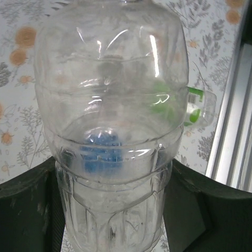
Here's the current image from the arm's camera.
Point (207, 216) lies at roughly 6.3 cm from the camera.
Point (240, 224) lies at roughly 5.3 cm from the camera.
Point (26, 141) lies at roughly 32.8 cm from the camera.
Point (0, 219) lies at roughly 5.7 cm from the camera.
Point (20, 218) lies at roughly 6.9 cm from the camera.
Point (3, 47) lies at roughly 34.6 cm from the camera.
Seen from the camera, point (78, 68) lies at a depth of 37.3 cm.
